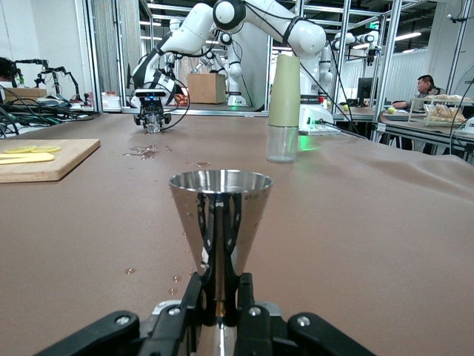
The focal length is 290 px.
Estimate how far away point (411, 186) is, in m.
0.53
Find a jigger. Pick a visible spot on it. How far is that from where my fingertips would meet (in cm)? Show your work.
Where the fingertips would meet: at (221, 289), depth ≈ 16.4 cm
Jigger: at (219, 203), depth ≈ 10.9 cm
Ahead = object depth - fingertip depth = 10.9 - 16.4 = -5.5 cm
Right of the fingertips ≈ 0.3 cm
Down from the fingertips ≈ -5.4 cm
Straight-line distance = √(ahead² + right² + down²) = √((-5.5)² + 0.3² + (-5.4)²) = 7.7 cm
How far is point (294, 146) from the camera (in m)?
0.67
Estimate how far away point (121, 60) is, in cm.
221.5
